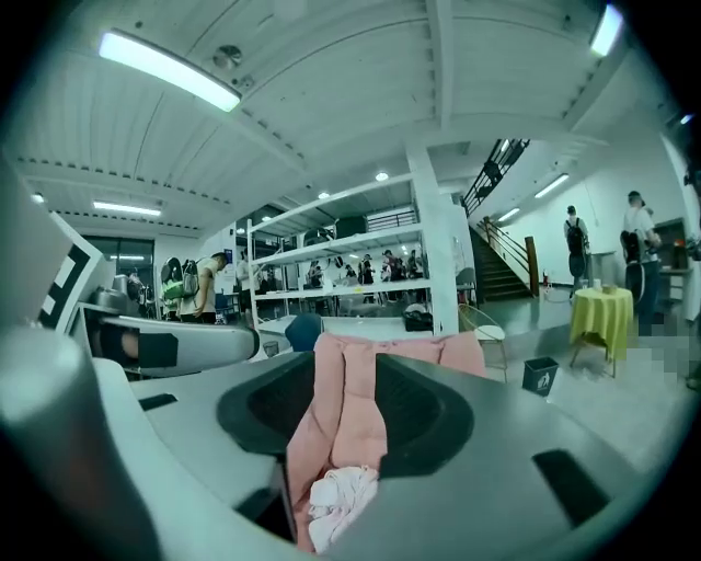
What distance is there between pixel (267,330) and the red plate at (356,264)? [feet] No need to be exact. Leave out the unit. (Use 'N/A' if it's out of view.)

N/A

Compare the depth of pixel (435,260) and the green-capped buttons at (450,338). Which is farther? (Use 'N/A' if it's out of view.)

N/A

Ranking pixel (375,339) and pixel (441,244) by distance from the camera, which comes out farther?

pixel (441,244)

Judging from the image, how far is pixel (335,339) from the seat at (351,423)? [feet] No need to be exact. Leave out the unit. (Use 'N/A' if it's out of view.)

1

